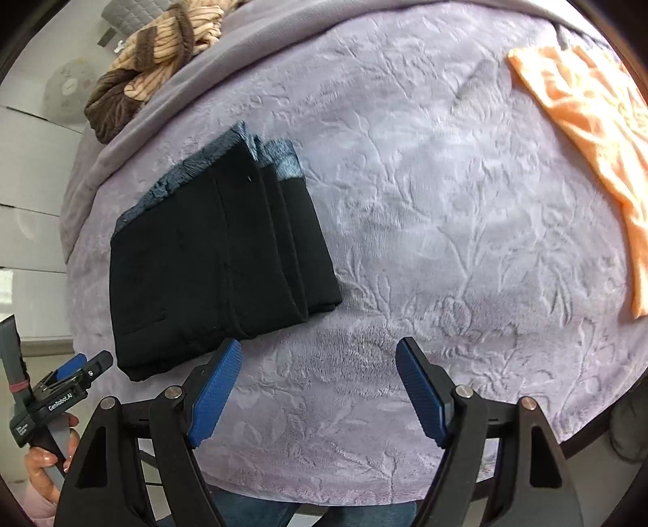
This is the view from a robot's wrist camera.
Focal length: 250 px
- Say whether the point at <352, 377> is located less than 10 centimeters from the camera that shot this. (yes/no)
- No.
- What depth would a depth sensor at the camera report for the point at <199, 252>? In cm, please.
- 21.0 centimeters.
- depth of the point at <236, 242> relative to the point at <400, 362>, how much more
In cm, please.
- 9.0 centimeters.
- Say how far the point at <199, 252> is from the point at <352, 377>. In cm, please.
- 17.7 centimeters.
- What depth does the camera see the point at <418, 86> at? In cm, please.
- 20.1 centimeters.
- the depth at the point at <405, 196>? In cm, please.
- 20.3 centimeters.
